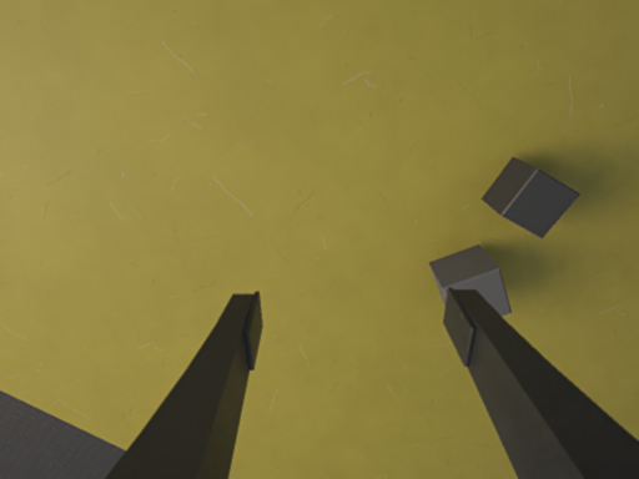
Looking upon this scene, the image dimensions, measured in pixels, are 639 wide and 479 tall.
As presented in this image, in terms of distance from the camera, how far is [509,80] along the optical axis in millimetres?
224

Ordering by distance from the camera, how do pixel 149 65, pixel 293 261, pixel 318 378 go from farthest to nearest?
pixel 318 378
pixel 293 261
pixel 149 65

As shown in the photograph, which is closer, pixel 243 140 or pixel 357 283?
pixel 243 140

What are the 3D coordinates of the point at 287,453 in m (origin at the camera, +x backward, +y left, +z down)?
(-0.362, 0.030, 0.205)

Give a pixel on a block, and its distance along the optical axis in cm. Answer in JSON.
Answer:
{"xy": [529, 197], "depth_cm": 22.0}

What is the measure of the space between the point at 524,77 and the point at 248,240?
0.661 ft

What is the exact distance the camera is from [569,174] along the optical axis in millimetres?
247

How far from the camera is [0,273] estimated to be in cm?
28.3

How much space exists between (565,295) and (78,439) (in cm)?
165.3

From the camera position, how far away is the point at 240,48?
0.716 feet

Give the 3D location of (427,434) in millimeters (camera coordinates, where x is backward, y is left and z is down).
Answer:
(-349, -100, 180)

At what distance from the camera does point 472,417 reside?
13.36 inches

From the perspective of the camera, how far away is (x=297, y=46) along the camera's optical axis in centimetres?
21.8

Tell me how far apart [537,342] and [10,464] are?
1.904 metres

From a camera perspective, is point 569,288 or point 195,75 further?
point 569,288

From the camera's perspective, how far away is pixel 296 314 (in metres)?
0.295

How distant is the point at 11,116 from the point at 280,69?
17.1 centimetres

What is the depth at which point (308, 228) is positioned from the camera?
0.869 ft
